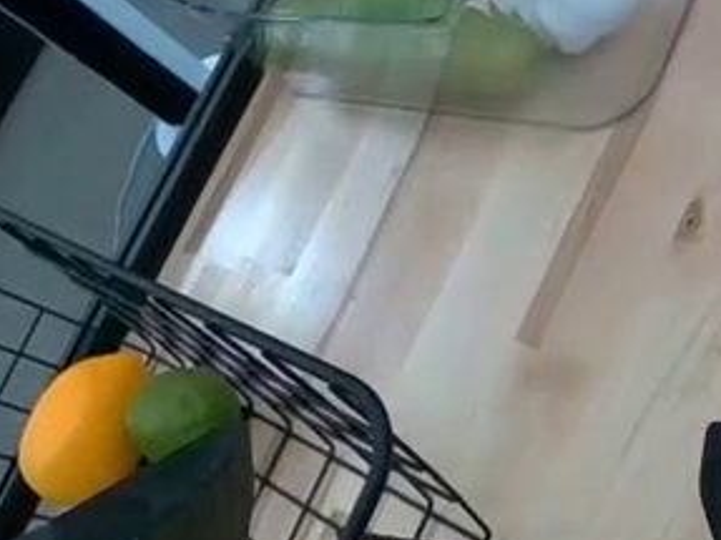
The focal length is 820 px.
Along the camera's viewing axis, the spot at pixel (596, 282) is 31.7 centimeters out.
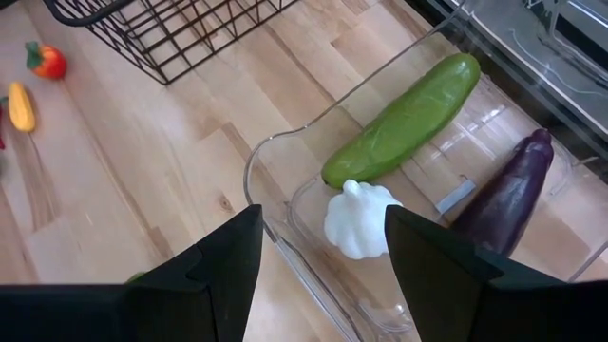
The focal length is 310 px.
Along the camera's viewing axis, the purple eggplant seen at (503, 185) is 23.2 centimeters out.
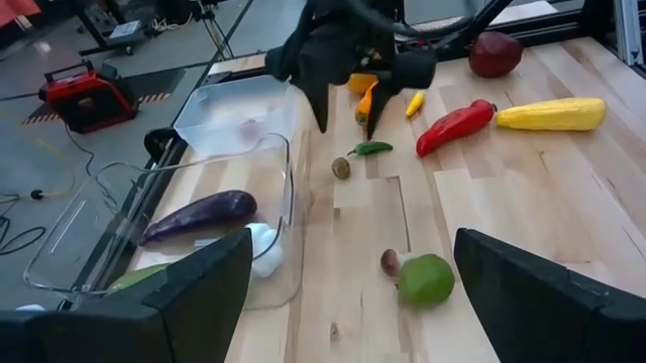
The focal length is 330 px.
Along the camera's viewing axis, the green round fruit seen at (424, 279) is 29.1 centimeters out.
